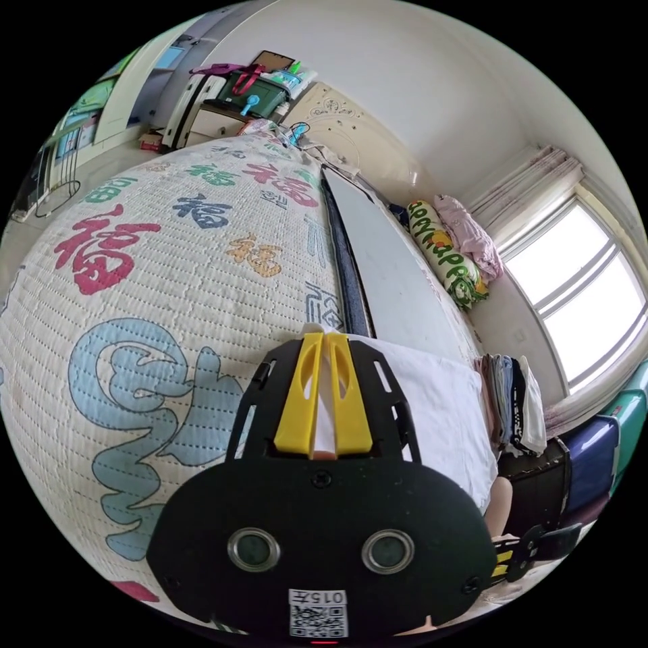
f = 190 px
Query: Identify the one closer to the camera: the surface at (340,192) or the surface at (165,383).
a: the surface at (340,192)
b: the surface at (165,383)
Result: b: the surface at (165,383)
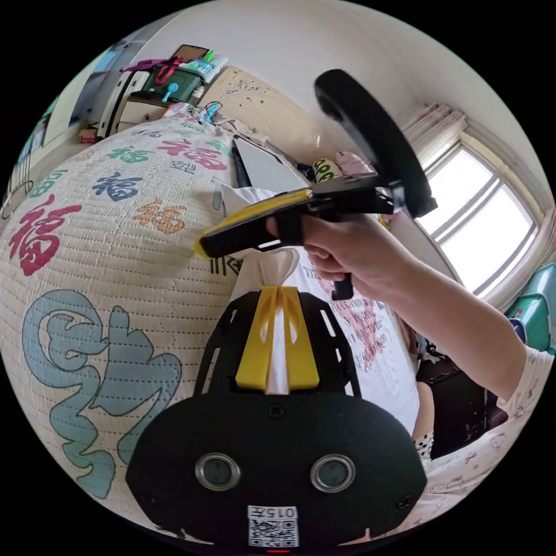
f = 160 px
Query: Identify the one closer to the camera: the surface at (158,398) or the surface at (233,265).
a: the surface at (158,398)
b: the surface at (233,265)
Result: a: the surface at (158,398)
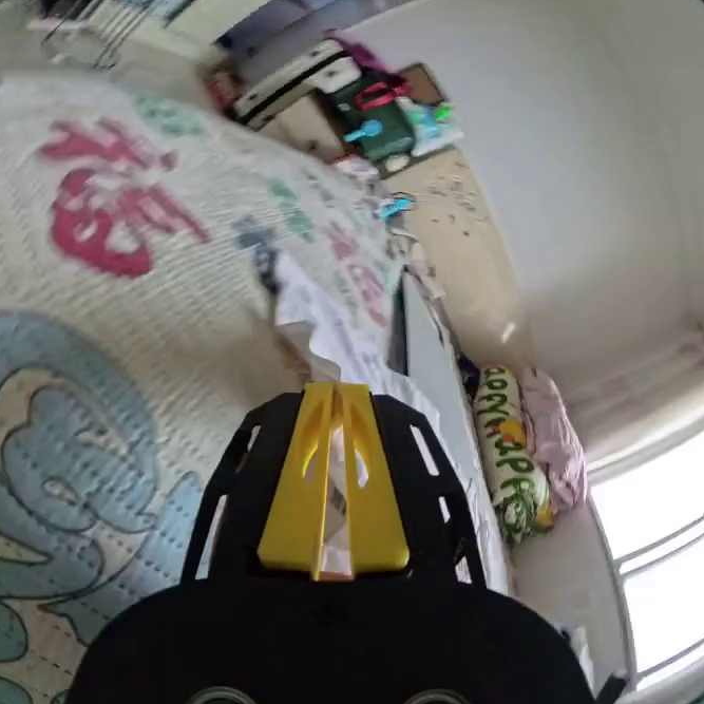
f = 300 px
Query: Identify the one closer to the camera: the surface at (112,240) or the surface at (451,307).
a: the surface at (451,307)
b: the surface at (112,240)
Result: b: the surface at (112,240)
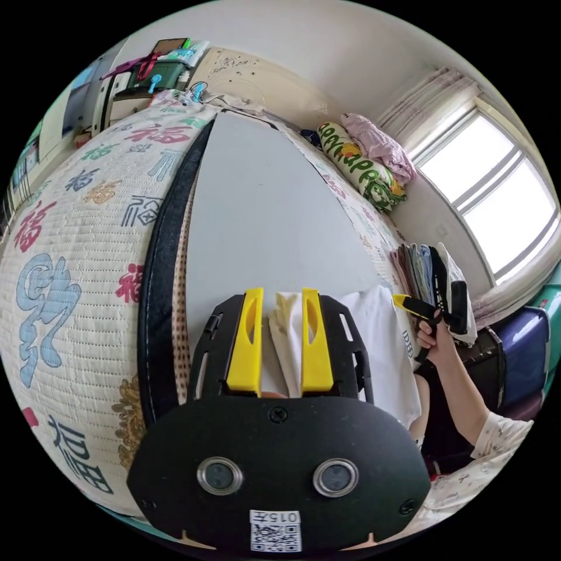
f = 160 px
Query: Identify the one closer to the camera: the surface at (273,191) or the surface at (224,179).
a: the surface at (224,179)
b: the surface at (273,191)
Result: a: the surface at (224,179)
